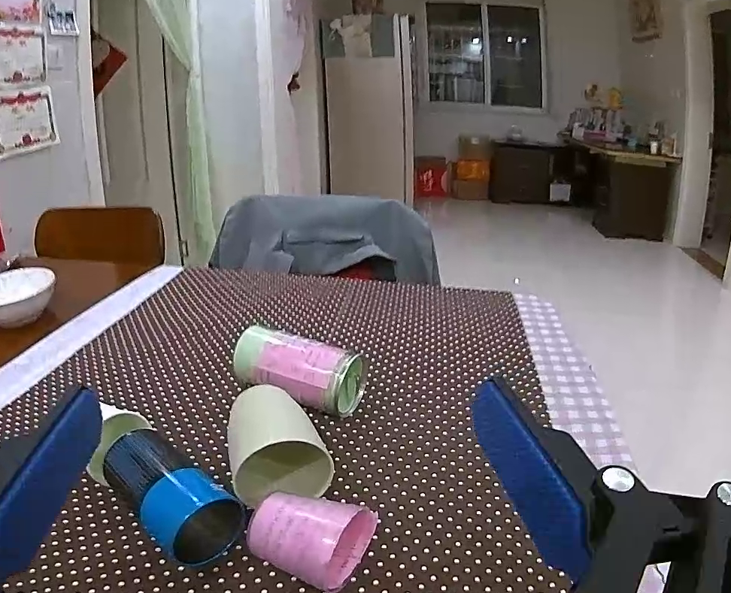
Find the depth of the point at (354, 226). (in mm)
~1015 mm
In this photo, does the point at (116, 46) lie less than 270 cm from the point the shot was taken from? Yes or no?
Yes
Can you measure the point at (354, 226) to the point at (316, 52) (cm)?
~287.0 cm
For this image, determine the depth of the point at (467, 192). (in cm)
~456.5 cm
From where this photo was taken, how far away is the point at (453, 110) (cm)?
~452.7 cm
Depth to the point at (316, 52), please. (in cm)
~327.0 cm
